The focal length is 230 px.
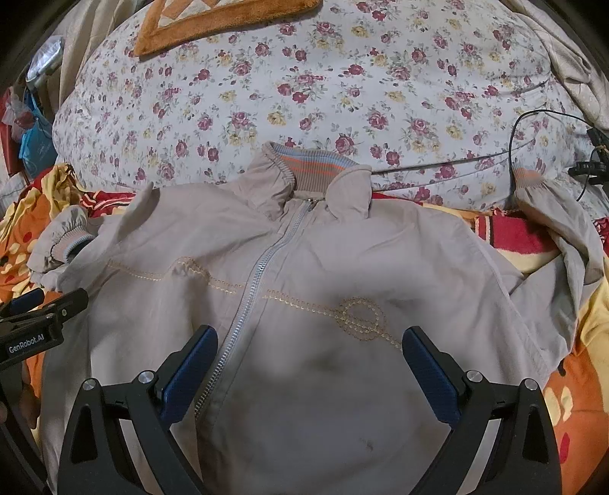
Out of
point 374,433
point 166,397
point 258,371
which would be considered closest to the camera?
point 166,397

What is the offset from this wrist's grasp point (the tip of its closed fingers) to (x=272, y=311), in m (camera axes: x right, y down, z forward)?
(-0.027, 0.000, 0.034)

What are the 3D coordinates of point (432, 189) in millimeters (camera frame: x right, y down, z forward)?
(177, -101, 290)

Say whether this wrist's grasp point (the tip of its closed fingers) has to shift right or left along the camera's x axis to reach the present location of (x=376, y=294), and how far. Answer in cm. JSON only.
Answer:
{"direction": "right", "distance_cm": 5.1}

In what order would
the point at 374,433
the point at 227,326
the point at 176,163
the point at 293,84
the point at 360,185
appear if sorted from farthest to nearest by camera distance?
1. the point at 176,163
2. the point at 293,84
3. the point at 360,185
4. the point at 227,326
5. the point at 374,433

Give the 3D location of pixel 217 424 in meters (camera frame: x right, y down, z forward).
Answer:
(-0.051, 0.091, 0.100)

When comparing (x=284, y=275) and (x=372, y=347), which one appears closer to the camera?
(x=372, y=347)

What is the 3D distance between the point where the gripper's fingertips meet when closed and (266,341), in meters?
0.037

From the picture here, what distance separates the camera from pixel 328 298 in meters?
0.173

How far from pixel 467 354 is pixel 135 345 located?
0.762 feet

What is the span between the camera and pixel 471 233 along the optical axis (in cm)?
19.3

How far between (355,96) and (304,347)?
321 mm

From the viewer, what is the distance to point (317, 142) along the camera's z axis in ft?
0.943

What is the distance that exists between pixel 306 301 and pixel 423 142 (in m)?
0.268

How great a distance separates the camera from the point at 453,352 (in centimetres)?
13.2

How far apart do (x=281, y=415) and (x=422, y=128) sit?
35.7cm

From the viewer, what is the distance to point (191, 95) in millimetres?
290

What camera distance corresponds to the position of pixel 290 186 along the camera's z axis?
281mm

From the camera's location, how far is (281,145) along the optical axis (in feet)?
0.950

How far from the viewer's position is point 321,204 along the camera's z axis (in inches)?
10.93

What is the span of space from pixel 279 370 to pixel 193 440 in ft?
0.225

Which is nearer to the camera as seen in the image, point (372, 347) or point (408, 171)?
point (372, 347)

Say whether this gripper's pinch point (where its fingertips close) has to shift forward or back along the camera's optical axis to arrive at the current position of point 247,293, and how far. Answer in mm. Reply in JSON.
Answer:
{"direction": "forward", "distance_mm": 44}

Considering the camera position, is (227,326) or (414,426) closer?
(414,426)

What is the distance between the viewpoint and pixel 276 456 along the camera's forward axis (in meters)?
0.088

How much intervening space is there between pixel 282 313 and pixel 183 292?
0.238ft

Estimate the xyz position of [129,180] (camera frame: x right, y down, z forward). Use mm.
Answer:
(-353, -159, 343)
